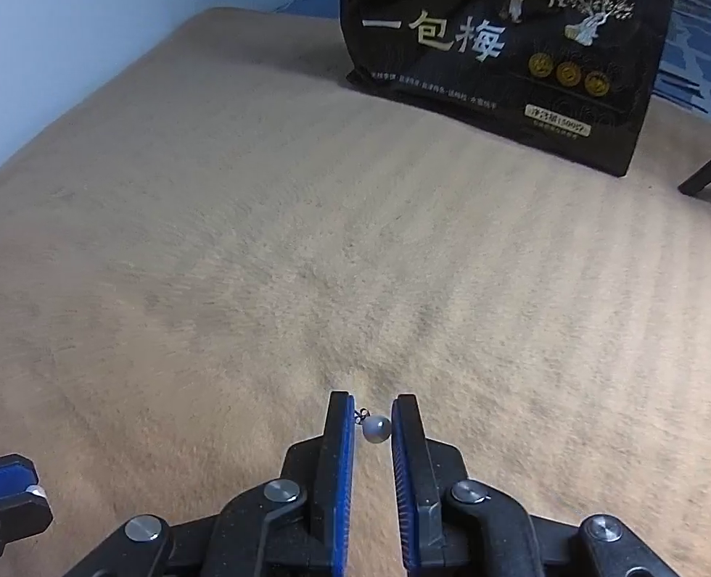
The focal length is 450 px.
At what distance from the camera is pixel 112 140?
33.6cm

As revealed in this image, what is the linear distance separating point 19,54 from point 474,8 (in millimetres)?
443

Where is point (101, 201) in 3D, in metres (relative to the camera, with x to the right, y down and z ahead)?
(-0.185, -0.063, 0.284)

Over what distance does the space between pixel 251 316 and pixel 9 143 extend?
1.298 feet

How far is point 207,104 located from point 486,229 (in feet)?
0.869

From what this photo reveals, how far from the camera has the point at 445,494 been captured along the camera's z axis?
0.080m

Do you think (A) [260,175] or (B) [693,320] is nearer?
(B) [693,320]

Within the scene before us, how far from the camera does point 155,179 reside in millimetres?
292

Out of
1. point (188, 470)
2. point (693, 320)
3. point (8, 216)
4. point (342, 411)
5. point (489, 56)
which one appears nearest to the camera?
point (342, 411)

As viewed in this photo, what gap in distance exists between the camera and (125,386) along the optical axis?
7.60 inches

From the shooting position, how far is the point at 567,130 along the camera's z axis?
26.3cm

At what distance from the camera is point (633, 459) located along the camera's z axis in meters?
0.151

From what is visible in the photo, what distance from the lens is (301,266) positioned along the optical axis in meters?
0.230

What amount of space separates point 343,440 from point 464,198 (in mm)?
191

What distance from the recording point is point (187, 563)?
0.063 m

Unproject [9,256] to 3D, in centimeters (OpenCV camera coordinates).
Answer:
(-26.1, -2.4, 26.1)

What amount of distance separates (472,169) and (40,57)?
0.455 m

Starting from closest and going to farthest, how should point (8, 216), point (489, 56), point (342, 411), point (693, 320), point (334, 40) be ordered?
point (342, 411) → point (693, 320) → point (489, 56) → point (8, 216) → point (334, 40)

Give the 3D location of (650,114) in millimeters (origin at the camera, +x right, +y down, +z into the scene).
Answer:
(257, -152, 307)

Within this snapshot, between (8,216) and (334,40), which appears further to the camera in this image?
(334,40)

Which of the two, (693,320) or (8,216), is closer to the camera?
(693,320)

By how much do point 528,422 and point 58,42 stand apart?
545mm

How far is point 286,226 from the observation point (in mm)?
249
